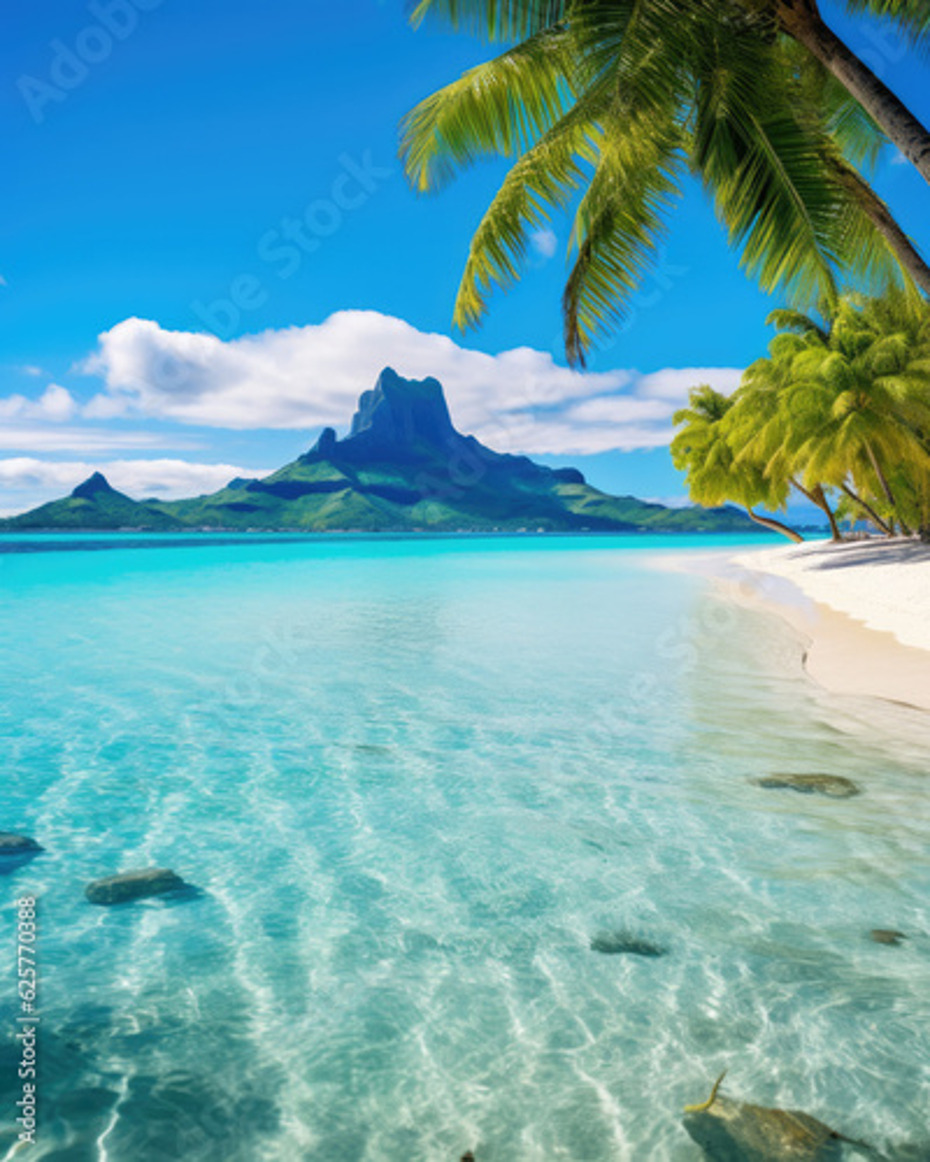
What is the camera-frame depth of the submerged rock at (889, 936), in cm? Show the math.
Edge pixels: (869, 933), (904, 939)
Actual size across the view ≈ 16.8 cm
Size in pixels = sqrt((904 - 869)^2 + (939 - 933)^2) = 36 px
Focal length ≈ 830 px
Depth = focal length * actual size / size in pixels = 830 * 16.8 / 36 = 387.3 cm
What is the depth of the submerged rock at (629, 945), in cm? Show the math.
Edge pixels: (590, 944), (667, 949)
Actual size across the view ≈ 36.9 cm
Size in pixels = sqrt((667 - 590)^2 + (949 - 944)^2) = 77 px
Depth = focal length * actual size / size in pixels = 830 * 36.9 / 77 = 397.8 cm
